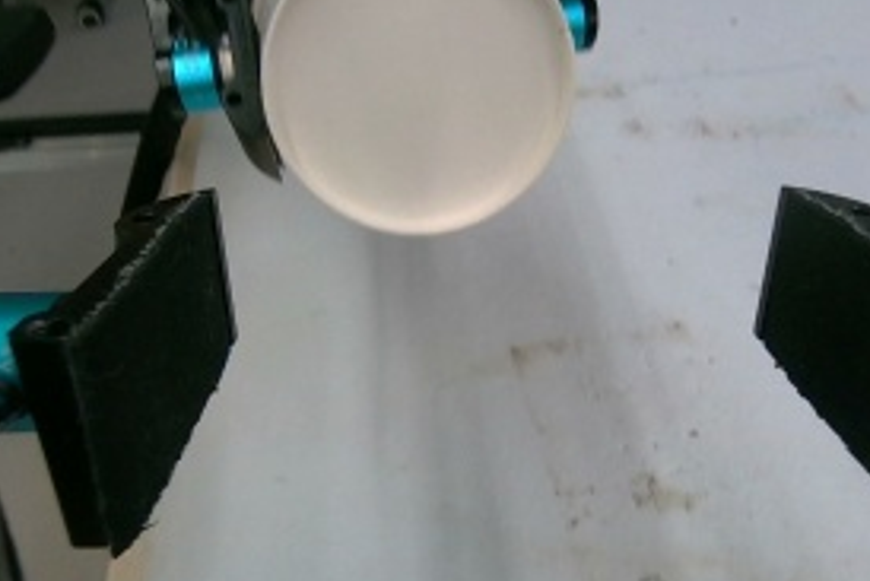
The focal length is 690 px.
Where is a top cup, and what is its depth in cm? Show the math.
Location: (411, 20)
Endpoints: (265, 63), (569, 63)
Size in pixels = 569 - 265 = 304 px
Physical size ≈ 5.4 cm
Distance = focal length × physical size / size in pixels = 690 × 5.4 / 304 = 12.3 cm
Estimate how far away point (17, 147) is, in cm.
145.8
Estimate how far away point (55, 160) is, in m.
1.434
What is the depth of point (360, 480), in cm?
24.5
